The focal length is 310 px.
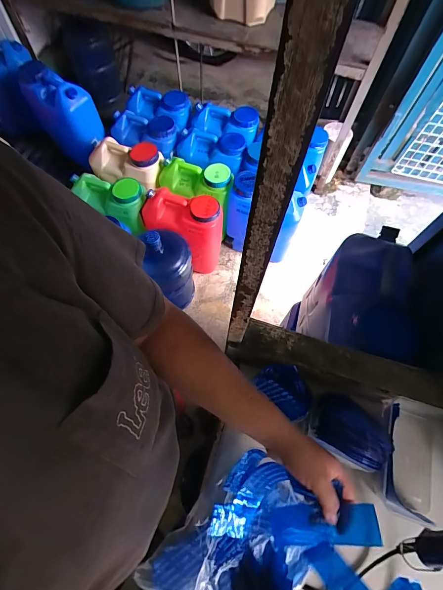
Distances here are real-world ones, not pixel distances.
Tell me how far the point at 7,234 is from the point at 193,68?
2488mm

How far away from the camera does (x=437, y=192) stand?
1.766m

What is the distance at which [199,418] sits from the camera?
1214mm

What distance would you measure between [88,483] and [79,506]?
0.015m

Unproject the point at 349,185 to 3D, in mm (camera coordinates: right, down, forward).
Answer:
(749, -639, 1783)

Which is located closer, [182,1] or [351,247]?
[351,247]

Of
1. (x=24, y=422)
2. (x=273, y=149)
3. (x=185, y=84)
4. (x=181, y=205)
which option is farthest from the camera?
(x=185, y=84)

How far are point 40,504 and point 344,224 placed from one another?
5.907 ft

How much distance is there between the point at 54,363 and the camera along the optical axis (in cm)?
20.5

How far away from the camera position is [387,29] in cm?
101.8

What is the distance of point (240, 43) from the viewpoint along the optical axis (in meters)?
1.209

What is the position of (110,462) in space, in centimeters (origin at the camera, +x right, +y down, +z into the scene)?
(-8.5, 12.8, 23.3)

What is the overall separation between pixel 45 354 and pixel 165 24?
160.2 centimetres

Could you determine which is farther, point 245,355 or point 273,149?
point 245,355

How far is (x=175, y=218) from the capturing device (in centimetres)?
122.3

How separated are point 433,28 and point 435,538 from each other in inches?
63.97

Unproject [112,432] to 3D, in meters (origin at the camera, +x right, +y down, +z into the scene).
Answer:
(-0.084, 0.105, 0.234)

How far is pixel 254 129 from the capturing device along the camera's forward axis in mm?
1421

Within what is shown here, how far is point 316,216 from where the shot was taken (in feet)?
5.603

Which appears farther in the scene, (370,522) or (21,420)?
(370,522)

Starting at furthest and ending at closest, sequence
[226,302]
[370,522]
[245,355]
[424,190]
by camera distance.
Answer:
[424,190]
[226,302]
[245,355]
[370,522]

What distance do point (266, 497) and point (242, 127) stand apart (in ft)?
4.730

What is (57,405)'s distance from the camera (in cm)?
20.3
